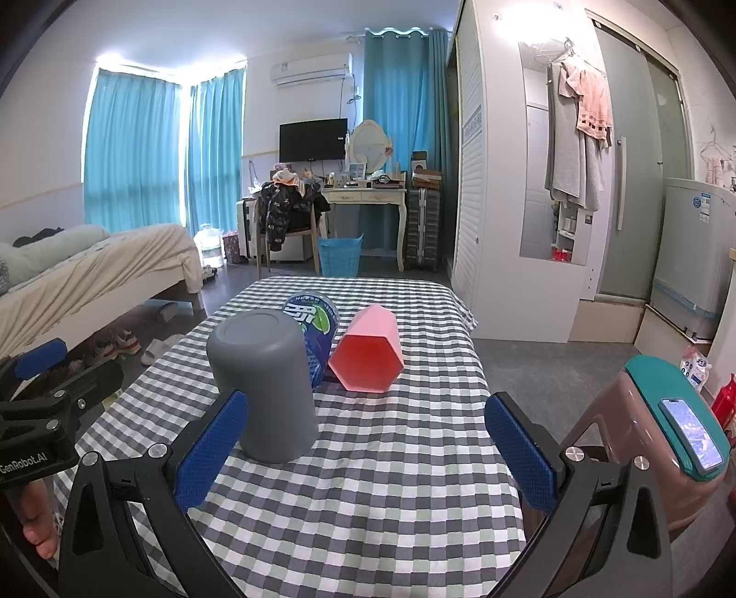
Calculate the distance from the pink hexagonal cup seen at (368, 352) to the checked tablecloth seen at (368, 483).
11.4 cm.
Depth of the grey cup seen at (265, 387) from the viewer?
15.9 cm.
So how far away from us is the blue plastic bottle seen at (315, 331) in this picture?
26.5 cm.
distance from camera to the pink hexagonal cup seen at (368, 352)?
24.9 cm.
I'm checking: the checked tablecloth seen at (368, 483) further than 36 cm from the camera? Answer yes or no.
No.
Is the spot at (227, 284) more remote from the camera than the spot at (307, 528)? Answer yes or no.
Yes.
